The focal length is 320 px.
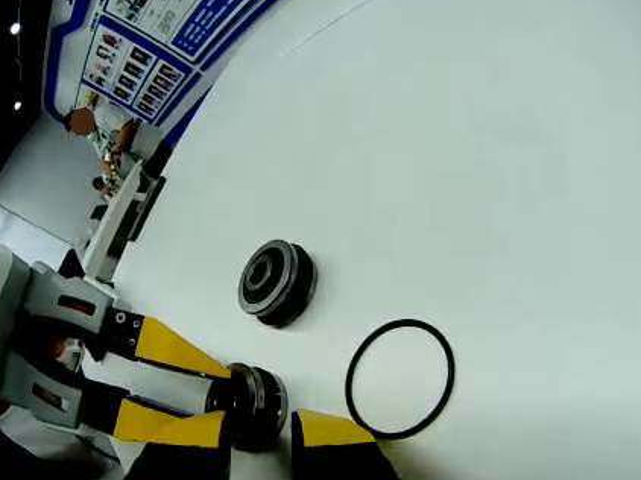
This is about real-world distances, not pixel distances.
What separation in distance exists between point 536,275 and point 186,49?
2.905 meters

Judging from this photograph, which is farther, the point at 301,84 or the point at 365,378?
the point at 301,84

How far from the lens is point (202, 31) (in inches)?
79.71

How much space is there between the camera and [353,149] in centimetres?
19.4

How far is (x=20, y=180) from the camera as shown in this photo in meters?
2.829

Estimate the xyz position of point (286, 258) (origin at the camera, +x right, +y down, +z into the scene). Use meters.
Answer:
(-0.016, 0.009, 0.153)

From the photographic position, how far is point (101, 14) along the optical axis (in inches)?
69.04

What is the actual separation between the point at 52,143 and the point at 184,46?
8.925 ft

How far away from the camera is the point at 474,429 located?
7.7 centimetres

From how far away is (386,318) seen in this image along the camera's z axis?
0.401ft

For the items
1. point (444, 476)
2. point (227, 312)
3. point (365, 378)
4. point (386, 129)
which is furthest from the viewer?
point (227, 312)

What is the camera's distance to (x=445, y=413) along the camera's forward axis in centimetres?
8.6

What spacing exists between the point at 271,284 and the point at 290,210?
0.071 m

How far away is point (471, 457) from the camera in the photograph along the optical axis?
0.072m

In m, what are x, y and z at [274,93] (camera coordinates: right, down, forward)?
(-0.052, -0.186, 0.373)

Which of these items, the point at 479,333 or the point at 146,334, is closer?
the point at 479,333

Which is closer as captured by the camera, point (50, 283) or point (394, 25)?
point (50, 283)

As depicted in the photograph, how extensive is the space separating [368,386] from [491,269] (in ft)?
0.202

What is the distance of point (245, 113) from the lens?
0.423 m

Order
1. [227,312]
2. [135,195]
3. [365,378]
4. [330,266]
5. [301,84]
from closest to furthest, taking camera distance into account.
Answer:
[365,378] < [330,266] < [227,312] < [301,84] < [135,195]

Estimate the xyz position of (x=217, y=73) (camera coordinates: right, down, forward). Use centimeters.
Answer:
(-83.0, -147.9, 244.6)

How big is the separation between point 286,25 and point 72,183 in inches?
164.74

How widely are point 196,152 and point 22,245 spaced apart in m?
4.183
